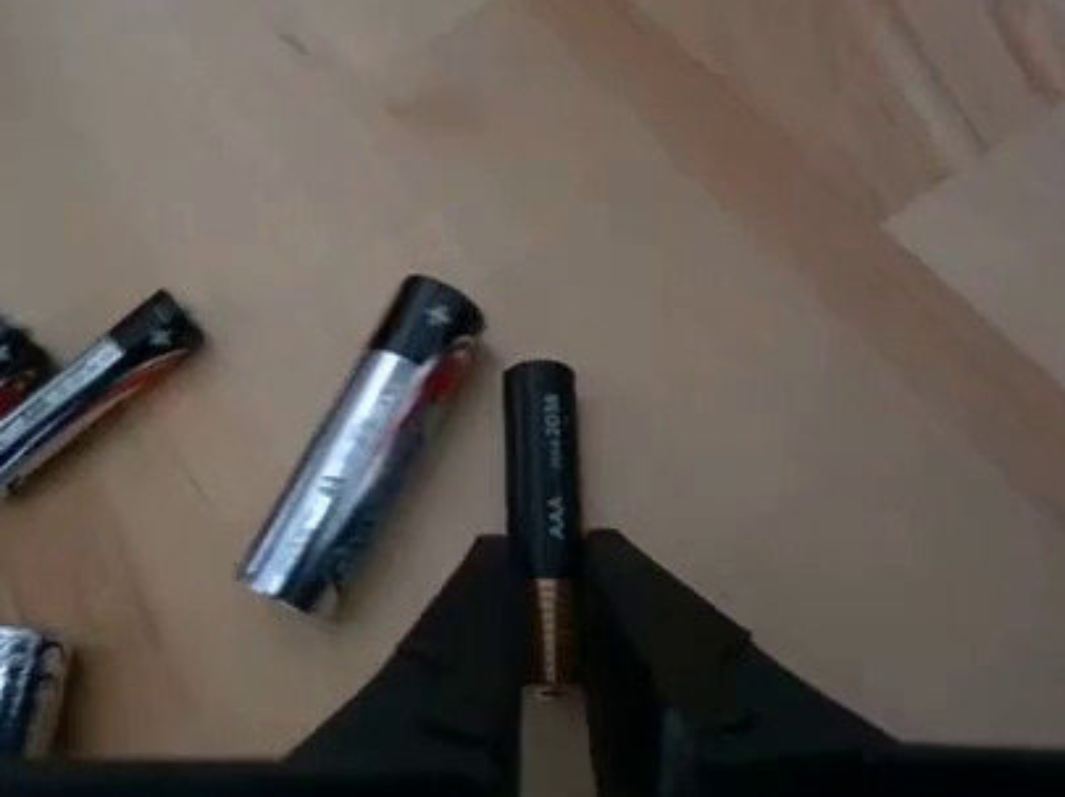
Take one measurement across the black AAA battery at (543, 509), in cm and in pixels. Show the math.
Actual size ≈ 4.4 cm
Edge pixels: (540, 361), (548, 695)
Size in pixels = sqrt((548 - 540)^2 + (695 - 361)^2) = 334 px
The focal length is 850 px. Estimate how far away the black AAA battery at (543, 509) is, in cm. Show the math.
Depth = focal length * actual size / size in pixels = 850 * 4.4 / 334 = 11.2 cm
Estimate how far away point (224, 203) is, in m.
0.149
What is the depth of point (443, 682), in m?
0.068
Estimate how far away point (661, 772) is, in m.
0.066
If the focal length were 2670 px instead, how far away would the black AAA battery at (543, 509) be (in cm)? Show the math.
Depth = focal length * actual size / size in pixels = 2670 * 4.4 / 334 = 35.2 cm
